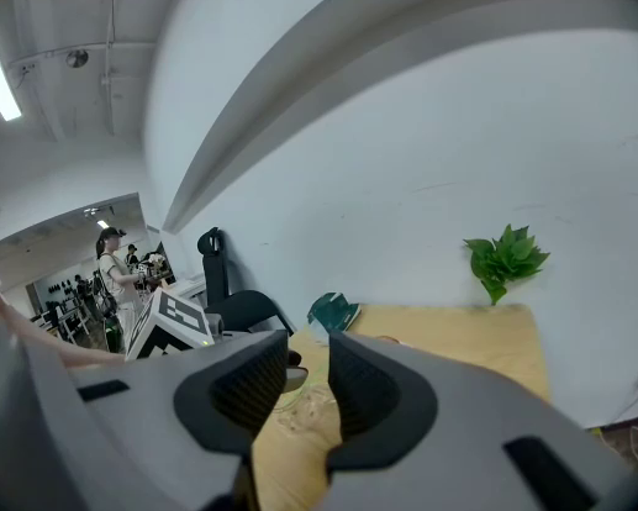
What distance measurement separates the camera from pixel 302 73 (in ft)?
1.362

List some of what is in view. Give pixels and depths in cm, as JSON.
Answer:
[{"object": "cup", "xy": [304, 407], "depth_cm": 30.8}]

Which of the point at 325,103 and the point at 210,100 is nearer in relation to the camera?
the point at 325,103

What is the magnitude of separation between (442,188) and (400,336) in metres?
0.363

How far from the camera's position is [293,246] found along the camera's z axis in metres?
0.751

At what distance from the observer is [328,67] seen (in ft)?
1.245

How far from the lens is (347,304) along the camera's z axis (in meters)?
0.575

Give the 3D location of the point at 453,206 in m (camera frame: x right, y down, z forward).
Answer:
(0.309, -0.105, 0.370)

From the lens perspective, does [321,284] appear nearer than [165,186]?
Yes

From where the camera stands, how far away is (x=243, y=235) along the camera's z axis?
97.7 centimetres

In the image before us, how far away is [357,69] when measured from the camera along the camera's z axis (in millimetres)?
348

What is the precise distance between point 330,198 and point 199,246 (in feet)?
3.730

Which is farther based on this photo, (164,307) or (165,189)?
(165,189)

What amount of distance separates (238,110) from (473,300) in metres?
0.926

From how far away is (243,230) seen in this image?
956mm

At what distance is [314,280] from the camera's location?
29.46 inches

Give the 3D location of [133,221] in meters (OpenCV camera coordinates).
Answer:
(-5.605, -0.925, 4.085)

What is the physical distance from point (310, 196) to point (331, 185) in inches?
3.71
